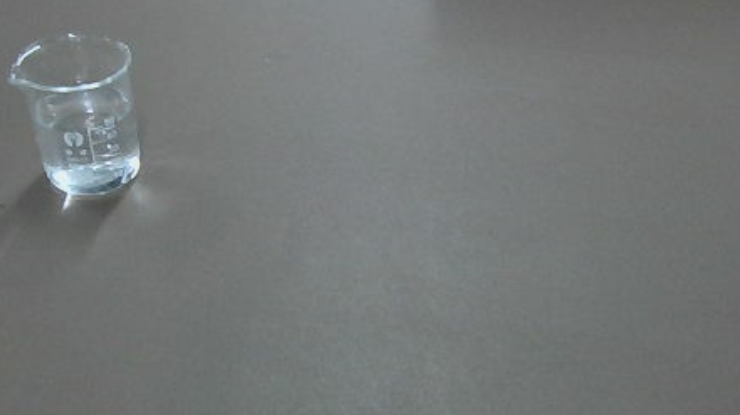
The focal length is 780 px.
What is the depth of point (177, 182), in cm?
37.3
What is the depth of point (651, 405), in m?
0.277
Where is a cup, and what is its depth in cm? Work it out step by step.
Location: (93, 99)
Endpoints: (66, 34), (81, 194)
Apparent size = √((81 - 66)² + (194 - 34)²) = 161 px
Physical size ≈ 7.5 cm
Distance from the camera = focal length × physical size / apparent size = 780 × 7.5 / 161 = 36.3 cm
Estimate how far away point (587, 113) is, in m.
0.430
